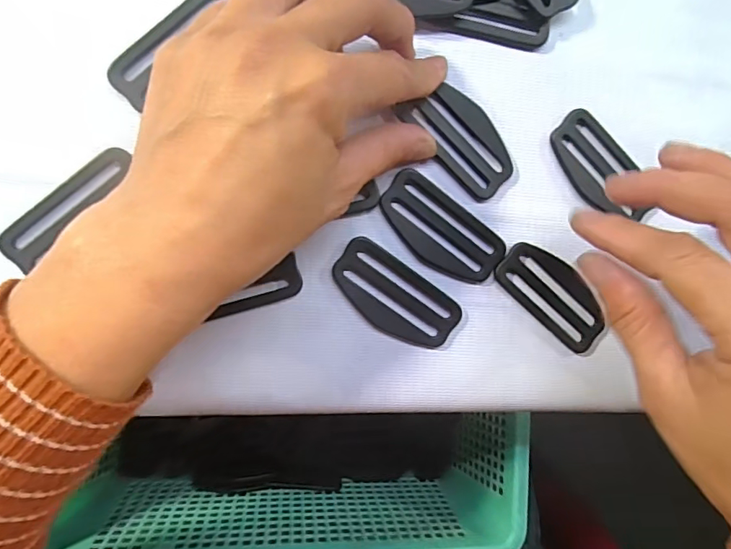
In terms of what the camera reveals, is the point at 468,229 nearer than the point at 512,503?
Yes

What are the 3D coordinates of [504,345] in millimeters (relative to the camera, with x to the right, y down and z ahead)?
(64, 33, 227)

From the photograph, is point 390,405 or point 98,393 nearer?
point 98,393

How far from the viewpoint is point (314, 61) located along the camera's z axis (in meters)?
0.147

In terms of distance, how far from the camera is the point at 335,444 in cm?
39.2

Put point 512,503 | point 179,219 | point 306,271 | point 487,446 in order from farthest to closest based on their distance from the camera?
point 487,446 > point 512,503 > point 306,271 > point 179,219

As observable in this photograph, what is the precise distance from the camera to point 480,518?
343 mm

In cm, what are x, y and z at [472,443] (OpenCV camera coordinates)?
(8.2, 13.0, 37.9)

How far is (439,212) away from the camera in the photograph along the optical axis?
0.716ft

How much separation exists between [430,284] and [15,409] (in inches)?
5.99

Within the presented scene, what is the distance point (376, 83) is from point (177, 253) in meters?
0.084

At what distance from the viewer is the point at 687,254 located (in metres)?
0.152

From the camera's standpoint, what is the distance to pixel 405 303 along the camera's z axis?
8.70 inches

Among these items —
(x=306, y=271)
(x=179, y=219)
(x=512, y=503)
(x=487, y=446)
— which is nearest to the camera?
(x=179, y=219)

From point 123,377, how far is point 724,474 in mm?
193

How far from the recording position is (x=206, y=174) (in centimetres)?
14.9

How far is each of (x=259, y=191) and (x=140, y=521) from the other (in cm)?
27.8

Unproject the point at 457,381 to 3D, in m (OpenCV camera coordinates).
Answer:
(0.042, 0.049, 0.225)

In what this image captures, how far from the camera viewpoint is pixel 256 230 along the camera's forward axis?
6.14 inches

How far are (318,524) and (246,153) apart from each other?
275 millimetres

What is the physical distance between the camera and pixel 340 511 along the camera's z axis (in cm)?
35.1

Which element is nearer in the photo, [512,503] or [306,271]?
[306,271]

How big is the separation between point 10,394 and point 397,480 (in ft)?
1.021
